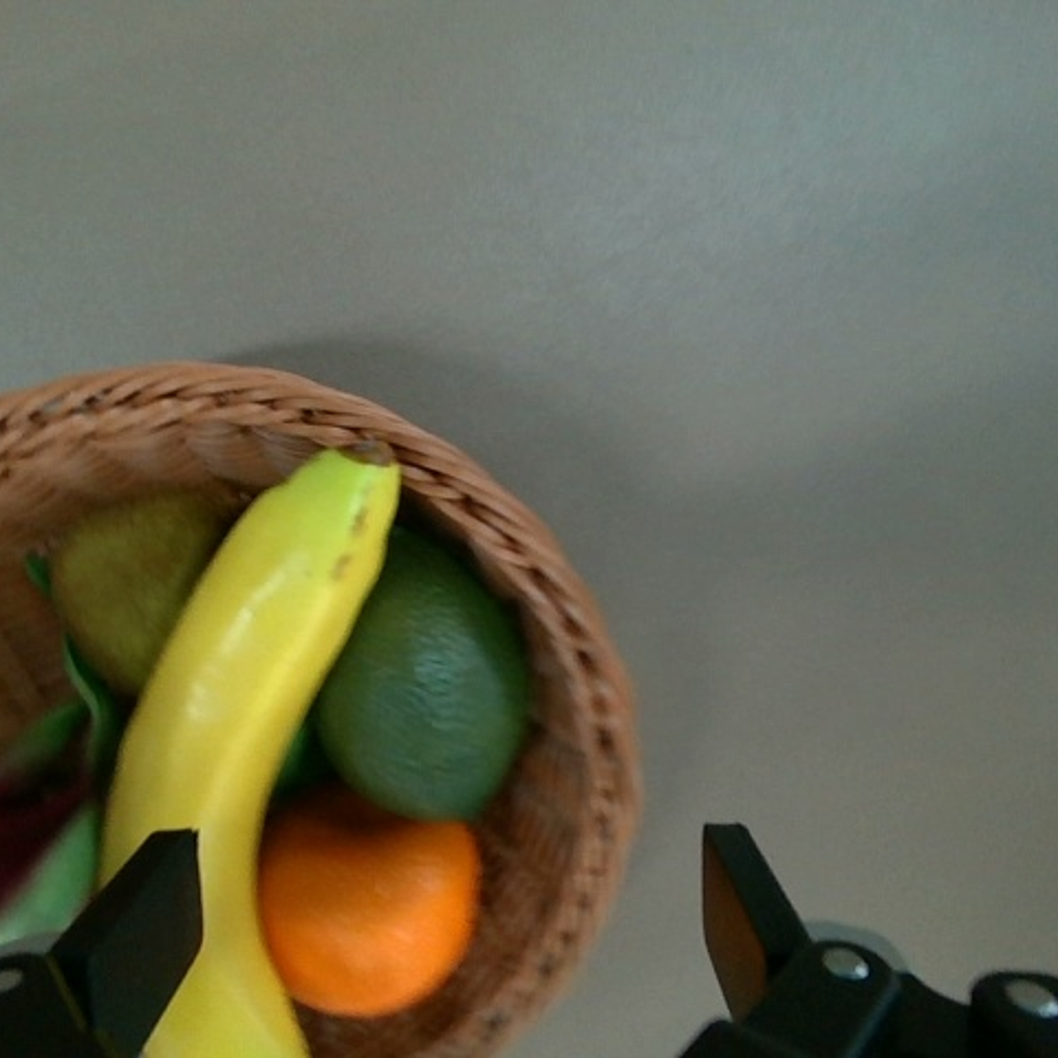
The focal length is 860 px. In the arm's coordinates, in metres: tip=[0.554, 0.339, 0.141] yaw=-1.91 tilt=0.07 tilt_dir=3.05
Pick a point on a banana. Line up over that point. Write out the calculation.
Banana: at (241, 708)
Spot straight below the gripper: (461, 698)
Error right in the image ≈ -0.056 m
Error up in the image ≈ 0.005 m
Image right, in the arm's axes = (cos(yaw), sin(yaw)) = (cos(-1.91), sin(-1.91)) = (-0.333, -0.943)
Image up, in the arm's axes = (-sin(yaw), cos(yaw)) = (0.943, -0.333)
Move = error right × image right + error up × image up = -0.056 × (-0.333, -0.943) + 0.005 × (0.943, -0.333) = (0.023, 0.051) m
Target = tip + move = (0.554, 0.339) + (0.023, 0.051) = (0.577, 0.390) m
Distance to move = √(0.023² + 0.051²) = 0.056 m
Already lined up (within 0.02 m)? 0.056 ≥ 0.02, so no
